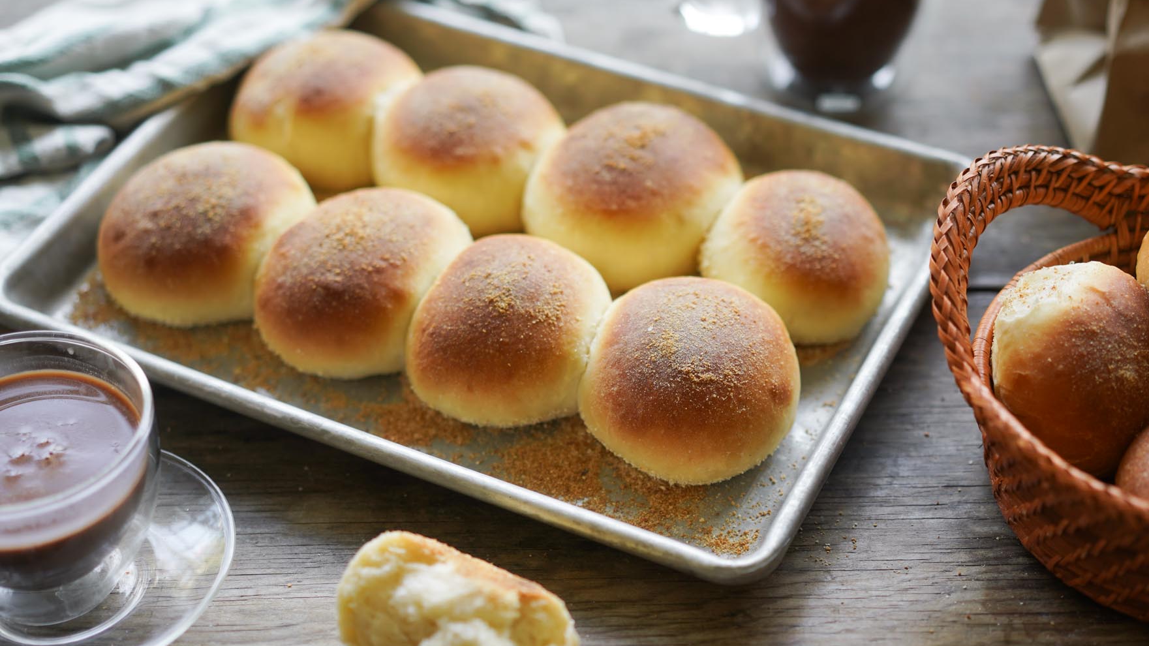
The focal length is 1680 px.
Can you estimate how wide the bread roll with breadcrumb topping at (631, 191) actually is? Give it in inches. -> 3.2 in
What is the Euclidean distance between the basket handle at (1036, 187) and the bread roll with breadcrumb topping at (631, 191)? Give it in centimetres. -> 14.4 cm
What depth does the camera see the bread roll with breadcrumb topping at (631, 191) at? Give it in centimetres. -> 60.9 cm
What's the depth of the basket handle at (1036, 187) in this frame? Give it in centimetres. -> 55.6 cm
